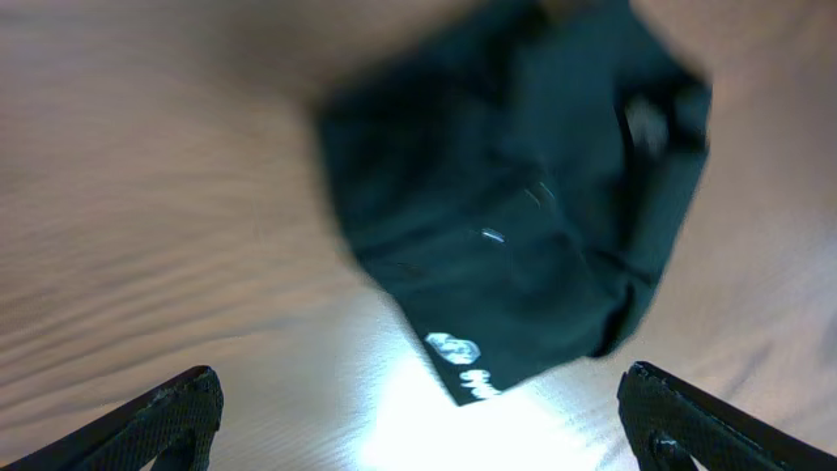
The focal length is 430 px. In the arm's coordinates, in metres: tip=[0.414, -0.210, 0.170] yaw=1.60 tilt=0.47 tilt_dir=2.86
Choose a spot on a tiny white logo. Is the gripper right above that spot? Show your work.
Tiny white logo: pixel (454, 348)
Spot straight below the gripper: (377, 286)
Error right in the image ≈ 0.049 m
Error up in the image ≈ -0.039 m
Image right, in the arm's axes = (cos(yaw), sin(yaw)) = (cos(1.60), sin(1.60)) = (-0.029, 1.000)
Image up, in the arm's axes = (-sin(yaw), cos(yaw)) = (-1.000, -0.029)
Move = error right × image right + error up × image up = 0.049 × (-0.029, 1.000) + (-0.039) × (-1.000, -0.029) = (0.038, 0.050) m
Goal = tip + move = (0.414, -0.210) + (0.038, 0.050) = (0.452, -0.160) m
Distance to move = √(0.038² + 0.050²) = 0.063 m
Lined up (within 0.02 m)? 0.063 ≥ 0.02, so no
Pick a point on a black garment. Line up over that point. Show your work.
Black garment: pixel (515, 152)
Spot straight below the gripper: (377, 286)
Error right in the image ≈ 0.087 m
Error up in the image ≈ 0.086 m
Image right, in the arm's axes = (cos(yaw), sin(yaw)) = (cos(1.60), sin(1.60)) = (-0.029, 1.000)
Image up, in the arm's axes = (-sin(yaw), cos(yaw)) = (-1.000, -0.029)
Move = error right × image right + error up × image up = 0.087 × (-0.029, 1.000) + 0.086 × (-1.000, -0.029) = (-0.089, 0.085) m
Goal = tip + move = (0.414, -0.210) + (-0.089, 0.085) = (0.325, -0.125) m
Distance to move = √((-0.089)² + 0.085²) = 0.123 m
Lined up already (within 0.02 m)? 0.123 ≥ 0.02, so no
